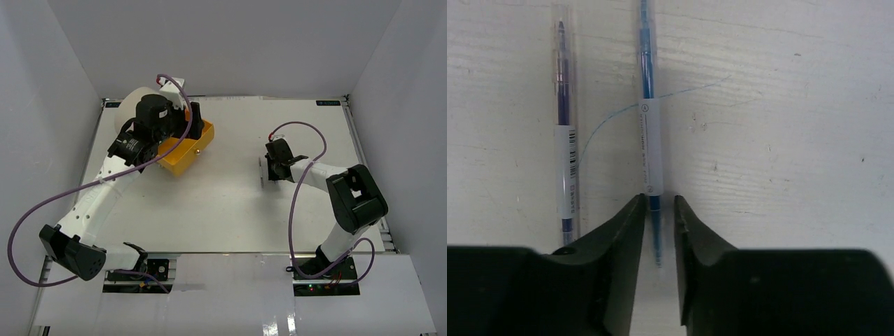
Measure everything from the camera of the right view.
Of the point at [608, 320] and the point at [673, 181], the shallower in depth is the point at [608, 320].
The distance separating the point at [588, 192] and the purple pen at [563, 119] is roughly 4.0cm.
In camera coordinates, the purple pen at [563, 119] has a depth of 13.2cm.
